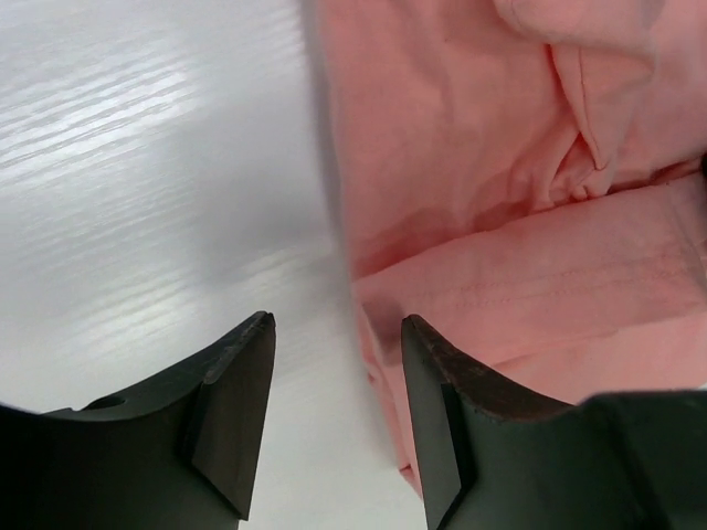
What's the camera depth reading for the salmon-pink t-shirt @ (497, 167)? around 0.170 m
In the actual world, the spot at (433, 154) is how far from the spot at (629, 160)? around 0.086 m
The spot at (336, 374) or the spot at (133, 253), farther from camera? the spot at (336, 374)
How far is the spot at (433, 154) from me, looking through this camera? around 0.161 m
